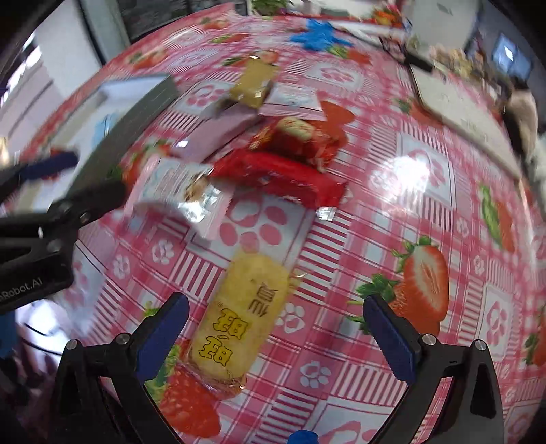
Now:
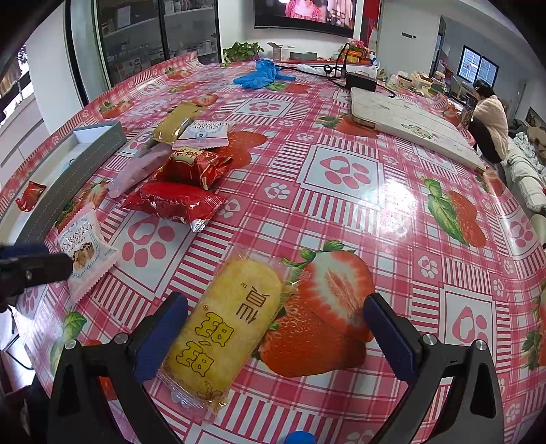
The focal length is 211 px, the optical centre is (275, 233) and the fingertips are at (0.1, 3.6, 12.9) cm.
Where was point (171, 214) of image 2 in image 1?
[286, 195]
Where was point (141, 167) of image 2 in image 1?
[223, 132]
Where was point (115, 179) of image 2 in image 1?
[184, 141]
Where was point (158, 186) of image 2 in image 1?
[266, 159]
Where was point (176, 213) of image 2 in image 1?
[294, 195]
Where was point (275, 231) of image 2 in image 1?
[384, 223]
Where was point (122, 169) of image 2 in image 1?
[190, 130]
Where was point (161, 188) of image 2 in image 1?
[271, 162]
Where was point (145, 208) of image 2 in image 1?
[245, 182]
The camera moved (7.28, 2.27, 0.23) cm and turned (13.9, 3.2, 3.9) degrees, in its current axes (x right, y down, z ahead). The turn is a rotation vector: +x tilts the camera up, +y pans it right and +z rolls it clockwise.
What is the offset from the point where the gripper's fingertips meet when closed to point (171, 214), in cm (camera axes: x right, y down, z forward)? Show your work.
Match in image 1: (286, 195)
Lens distortion: too large to triangulate
Estimated depth ≈ 13.6 cm
Right of the camera ≈ -7.4 cm
Down from the camera ≈ -1.4 cm
Offset = (right, down, depth) − fingertips = (-7.4, -1.4, 13.6) − (0.1, 3.6, 12.9) = (-7.5, -5.0, 0.7) cm
Would the fingertips close on that exact spot? no
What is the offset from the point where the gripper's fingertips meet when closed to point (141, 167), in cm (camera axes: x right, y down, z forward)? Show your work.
Match in image 1: (223, 132)
Lens distortion: too large to triangulate
Estimated depth ≈ 16.5 cm
Right of the camera ≈ -12.9 cm
Down from the camera ≈ -6.3 cm
Offset = (right, down, depth) − fingertips = (-12.9, -6.3, 16.5) − (0.1, 3.6, 12.9) = (-13.0, -9.9, 3.6) cm
Would the fingertips close on that exact spot? no
